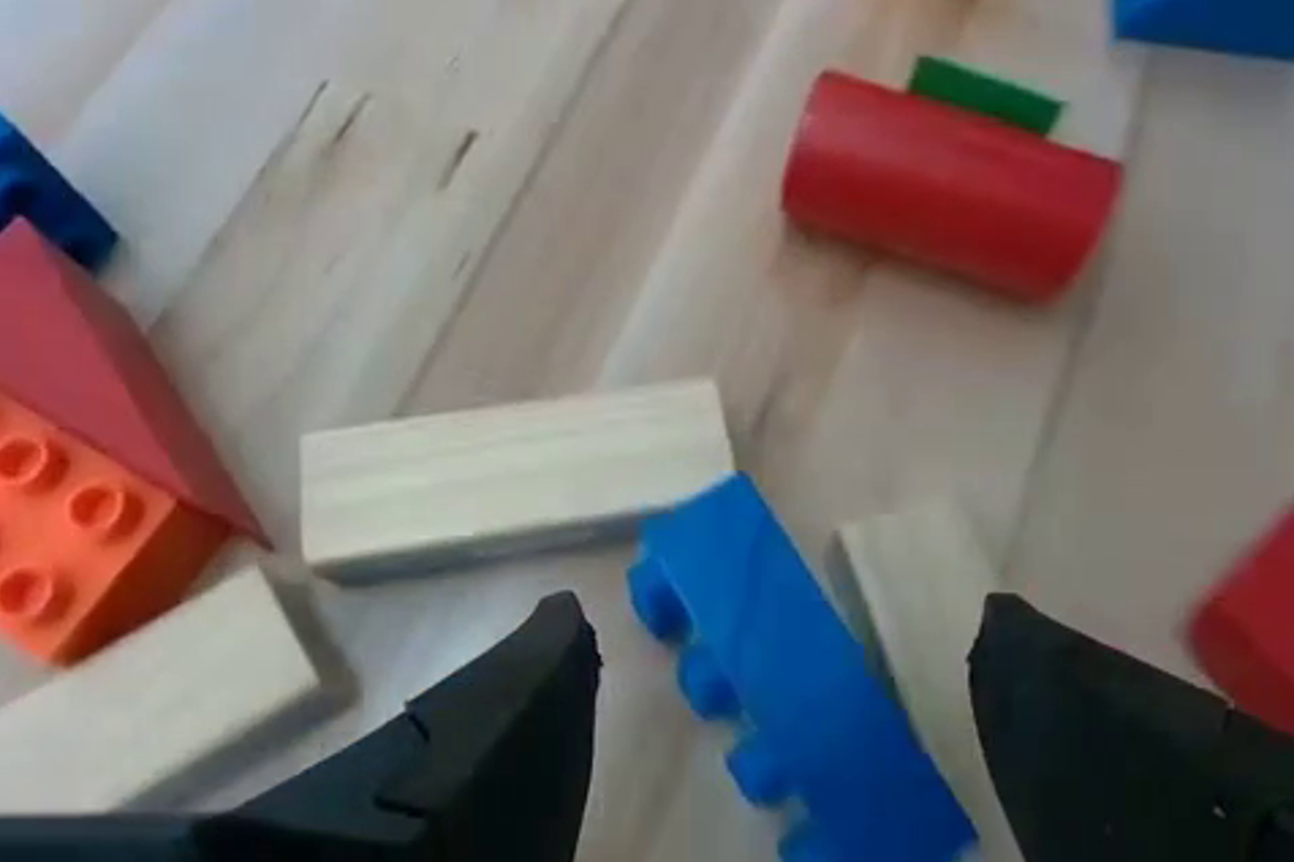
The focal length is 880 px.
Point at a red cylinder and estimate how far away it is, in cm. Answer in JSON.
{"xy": [922, 180], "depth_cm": 17.0}
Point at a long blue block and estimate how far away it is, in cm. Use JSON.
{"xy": [724, 588], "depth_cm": 13.3}
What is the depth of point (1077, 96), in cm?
20.9
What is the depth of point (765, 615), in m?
0.132
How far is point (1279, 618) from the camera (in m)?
0.148
